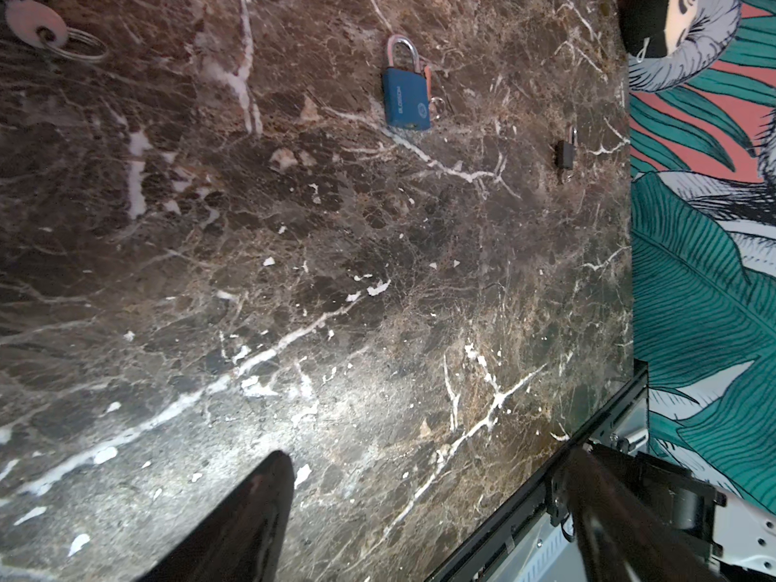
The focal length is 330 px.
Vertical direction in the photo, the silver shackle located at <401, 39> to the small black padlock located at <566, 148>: down.
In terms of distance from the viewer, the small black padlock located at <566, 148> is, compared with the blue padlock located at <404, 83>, farther.
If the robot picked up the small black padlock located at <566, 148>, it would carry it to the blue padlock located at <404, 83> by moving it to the left in the frame.
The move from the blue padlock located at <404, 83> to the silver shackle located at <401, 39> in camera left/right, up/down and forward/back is 0.1 inches to the left, 1.4 inches up and 0.3 inches forward.
